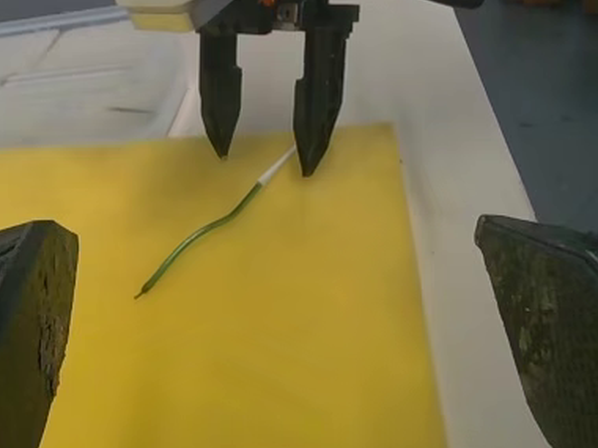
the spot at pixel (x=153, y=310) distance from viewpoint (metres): 0.270
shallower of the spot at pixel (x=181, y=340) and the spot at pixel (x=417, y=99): spot at pixel (x=181, y=340)
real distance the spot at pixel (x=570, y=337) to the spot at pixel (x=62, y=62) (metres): 0.524
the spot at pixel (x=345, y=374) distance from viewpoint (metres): 0.236
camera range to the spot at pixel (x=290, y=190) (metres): 0.327
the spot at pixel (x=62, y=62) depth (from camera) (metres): 0.521
